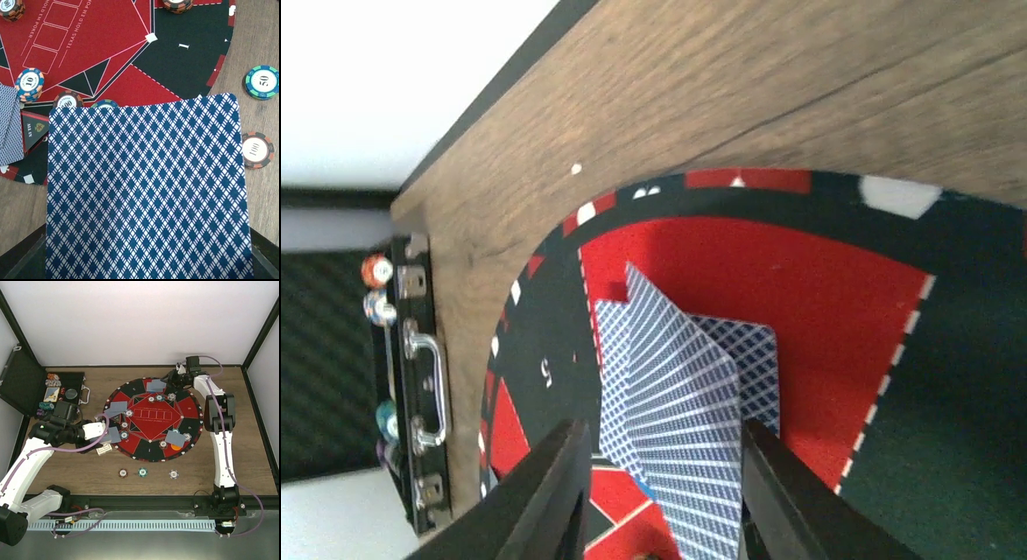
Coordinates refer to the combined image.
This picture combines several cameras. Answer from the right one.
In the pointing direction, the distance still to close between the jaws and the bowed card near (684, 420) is 0.9 inches.
